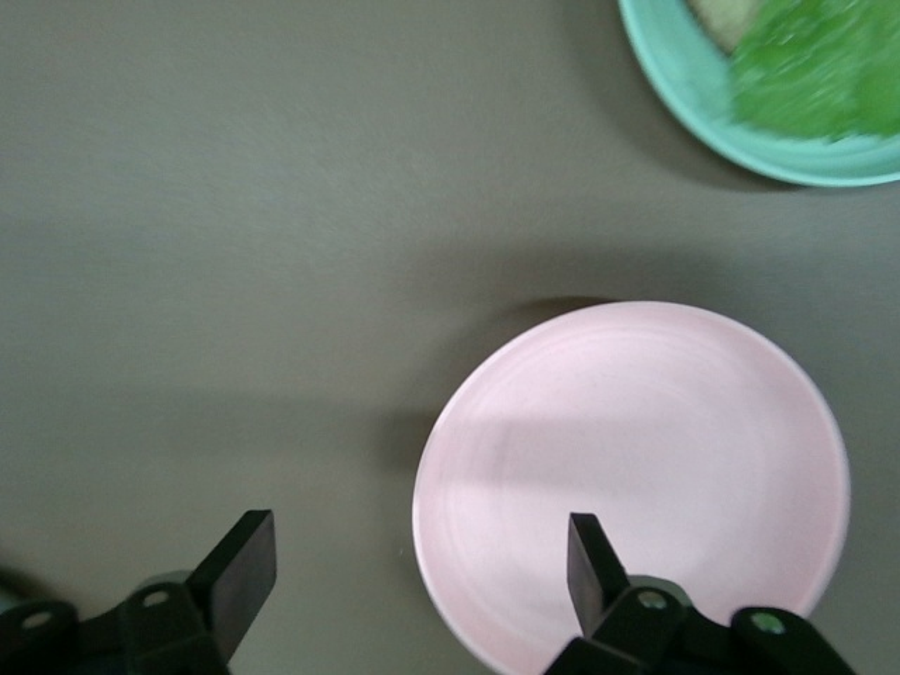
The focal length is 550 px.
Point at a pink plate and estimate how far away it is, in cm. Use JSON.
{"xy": [633, 464], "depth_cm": 27.4}
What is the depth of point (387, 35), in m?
0.24
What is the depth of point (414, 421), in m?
0.27
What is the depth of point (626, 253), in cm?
25.7
